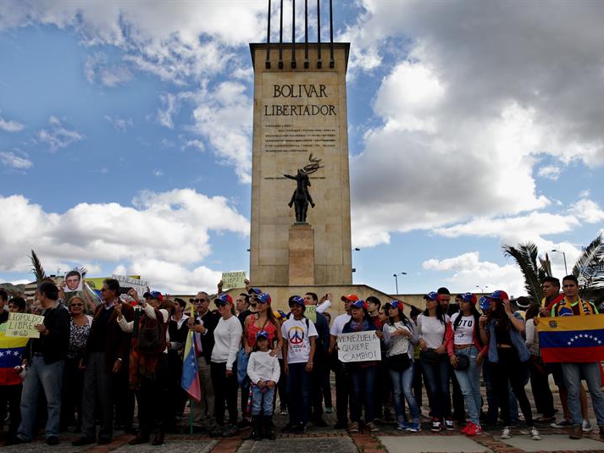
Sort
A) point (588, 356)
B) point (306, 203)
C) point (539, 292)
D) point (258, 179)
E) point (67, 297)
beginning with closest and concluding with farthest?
point (588, 356) → point (67, 297) → point (539, 292) → point (306, 203) → point (258, 179)

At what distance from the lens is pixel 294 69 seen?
25997 mm

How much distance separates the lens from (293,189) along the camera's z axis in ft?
79.5

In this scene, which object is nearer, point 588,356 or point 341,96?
point 588,356

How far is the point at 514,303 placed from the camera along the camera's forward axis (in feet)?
28.4

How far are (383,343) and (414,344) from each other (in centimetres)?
43

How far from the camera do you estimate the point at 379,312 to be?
6580mm

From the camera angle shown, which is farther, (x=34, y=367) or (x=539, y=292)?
(x=539, y=292)

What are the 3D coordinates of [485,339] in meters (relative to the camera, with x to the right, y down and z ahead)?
(2.24, 1.37, 5.92)

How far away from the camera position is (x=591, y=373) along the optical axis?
5.63 m

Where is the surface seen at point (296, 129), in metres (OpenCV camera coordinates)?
(-0.27, -5.00, 24.86)

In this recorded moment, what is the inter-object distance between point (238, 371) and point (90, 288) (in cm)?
278

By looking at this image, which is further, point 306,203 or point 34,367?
point 306,203

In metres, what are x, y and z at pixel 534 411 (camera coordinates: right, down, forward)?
(3.70, 2.93, 7.73)

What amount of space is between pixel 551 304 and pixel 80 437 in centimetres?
587

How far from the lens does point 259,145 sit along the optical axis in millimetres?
24670

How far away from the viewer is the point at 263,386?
219 inches

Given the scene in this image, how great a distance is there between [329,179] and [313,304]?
17.5 meters

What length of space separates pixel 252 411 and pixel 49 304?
285 cm

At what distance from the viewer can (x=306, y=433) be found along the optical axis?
5711mm

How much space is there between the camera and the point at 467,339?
5949mm

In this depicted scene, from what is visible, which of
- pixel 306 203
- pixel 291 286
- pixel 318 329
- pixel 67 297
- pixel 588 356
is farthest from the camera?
pixel 306 203

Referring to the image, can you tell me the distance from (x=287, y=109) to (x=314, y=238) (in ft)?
22.8
